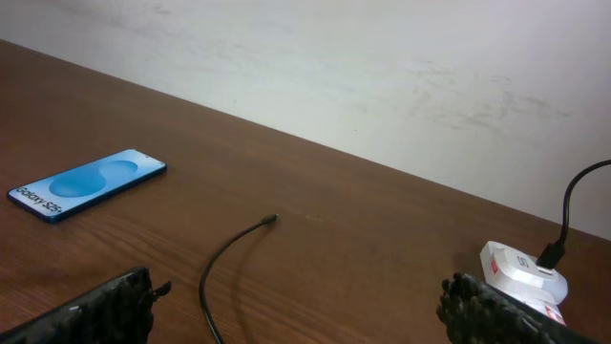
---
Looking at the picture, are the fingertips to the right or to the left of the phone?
right
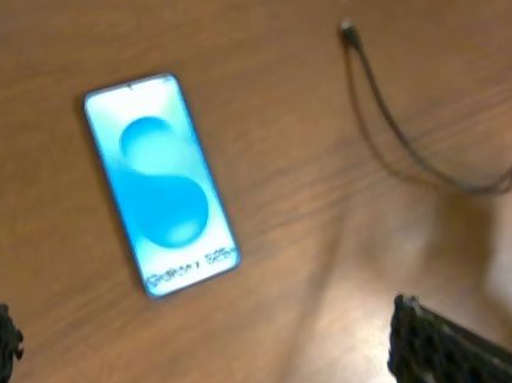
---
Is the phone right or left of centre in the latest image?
left
